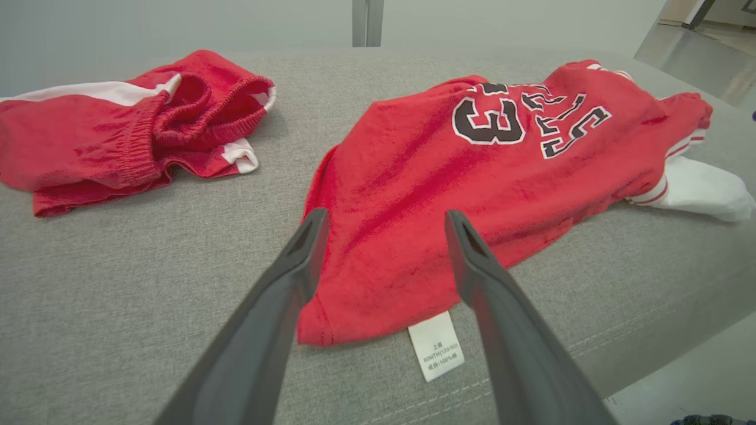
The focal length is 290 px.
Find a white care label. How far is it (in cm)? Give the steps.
Pixel: (436, 345)
Opposite edges: (416, 354), (457, 339)
Apparent size = sqrt((457 - 416)**2 + (354 - 339)**2) = 44 px
Actual size ~ 2.6 cm
Depth = focal length * actual size / apparent size = 290 * 2.6 / 44 = 17.1 cm
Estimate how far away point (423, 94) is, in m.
0.235
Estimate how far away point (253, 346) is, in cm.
6.3
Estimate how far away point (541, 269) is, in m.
0.201
